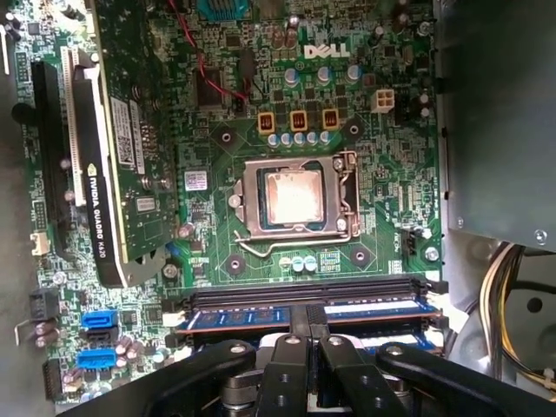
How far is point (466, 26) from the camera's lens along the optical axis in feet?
0.60

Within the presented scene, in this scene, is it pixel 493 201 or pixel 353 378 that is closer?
pixel 353 378

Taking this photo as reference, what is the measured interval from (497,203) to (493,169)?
0.056 ft

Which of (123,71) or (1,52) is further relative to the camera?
(1,52)

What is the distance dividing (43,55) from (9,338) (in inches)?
6.30

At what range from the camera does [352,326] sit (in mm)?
178

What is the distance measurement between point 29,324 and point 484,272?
277mm

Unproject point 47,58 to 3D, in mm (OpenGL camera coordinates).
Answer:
(-134, 89, -196)

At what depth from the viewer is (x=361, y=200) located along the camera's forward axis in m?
0.20

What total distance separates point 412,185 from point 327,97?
0.237 ft

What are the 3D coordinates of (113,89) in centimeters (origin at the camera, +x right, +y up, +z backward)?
(-6.4, 4.8, -13.3)

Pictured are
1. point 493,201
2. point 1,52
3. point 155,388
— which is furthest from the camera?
point 1,52

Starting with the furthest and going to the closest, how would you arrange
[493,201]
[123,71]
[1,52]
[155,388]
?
[1,52], [493,201], [123,71], [155,388]

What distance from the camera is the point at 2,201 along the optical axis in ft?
0.61

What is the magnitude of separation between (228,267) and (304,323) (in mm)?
72

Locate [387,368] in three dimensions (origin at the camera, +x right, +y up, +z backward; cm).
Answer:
(3.3, -4.8, -10.5)

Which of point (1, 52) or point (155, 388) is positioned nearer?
point (155, 388)

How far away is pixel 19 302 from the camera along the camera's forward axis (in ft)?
0.63

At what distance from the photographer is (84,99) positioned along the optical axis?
0.13 m

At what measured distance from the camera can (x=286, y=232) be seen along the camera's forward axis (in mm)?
201

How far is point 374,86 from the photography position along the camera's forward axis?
20.0cm

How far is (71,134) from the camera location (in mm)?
185

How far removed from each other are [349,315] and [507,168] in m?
0.10
